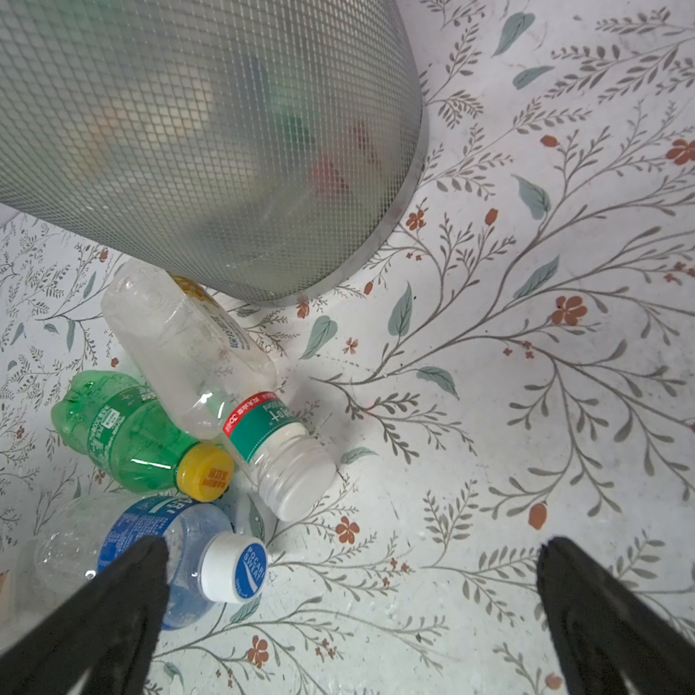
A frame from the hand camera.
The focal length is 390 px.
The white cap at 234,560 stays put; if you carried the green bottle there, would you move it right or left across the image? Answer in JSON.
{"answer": "right"}
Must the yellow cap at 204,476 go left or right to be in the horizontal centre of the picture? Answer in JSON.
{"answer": "right"}
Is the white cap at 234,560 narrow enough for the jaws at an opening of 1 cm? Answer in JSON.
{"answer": false}
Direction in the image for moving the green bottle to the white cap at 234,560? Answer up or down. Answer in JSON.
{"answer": "down"}
